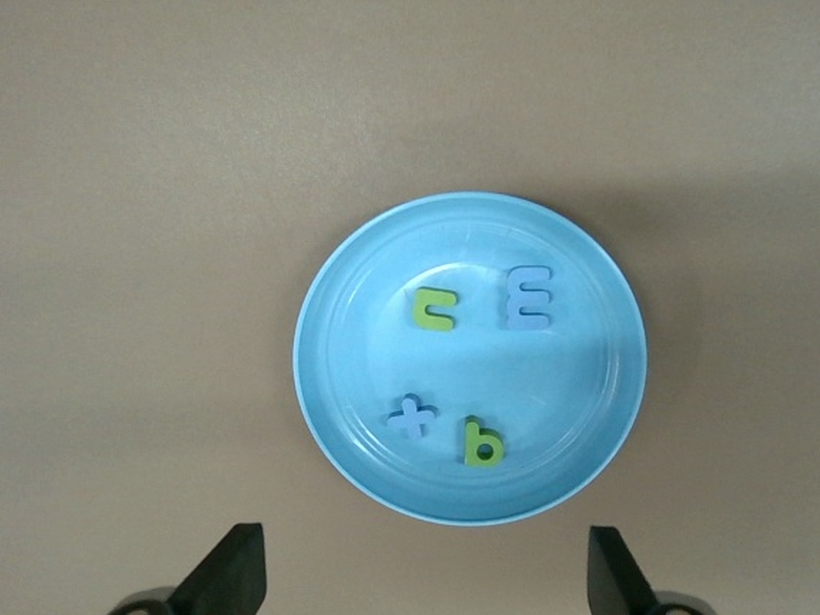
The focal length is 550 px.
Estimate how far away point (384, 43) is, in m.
0.288
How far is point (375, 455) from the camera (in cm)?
34.7
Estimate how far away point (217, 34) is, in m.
0.288
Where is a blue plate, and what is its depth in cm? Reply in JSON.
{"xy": [471, 353], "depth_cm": 33.2}
